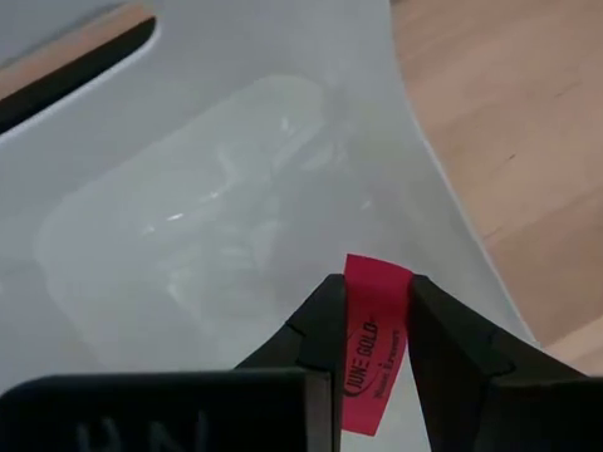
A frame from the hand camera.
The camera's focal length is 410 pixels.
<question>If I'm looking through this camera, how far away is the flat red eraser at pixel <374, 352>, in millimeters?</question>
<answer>From the lens, the flat red eraser at pixel <374, 352> is about 103 mm away.</answer>
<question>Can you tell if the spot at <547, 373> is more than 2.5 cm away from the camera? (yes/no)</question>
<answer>yes</answer>
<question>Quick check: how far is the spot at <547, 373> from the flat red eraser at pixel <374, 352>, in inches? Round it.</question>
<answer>The flat red eraser at pixel <374, 352> lies at a distance from the spot at <547, 373> of about 2 in.</answer>
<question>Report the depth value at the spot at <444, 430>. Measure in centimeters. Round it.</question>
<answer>From the viewpoint of this photo, the spot at <444, 430> is 8 cm away.</answer>
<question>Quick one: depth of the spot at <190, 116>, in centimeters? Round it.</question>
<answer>From the viewpoint of this photo, the spot at <190, 116> is 14 cm away.</answer>
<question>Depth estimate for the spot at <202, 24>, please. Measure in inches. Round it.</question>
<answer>Seen from the camera, the spot at <202, 24> lies at a depth of 6 in.</answer>
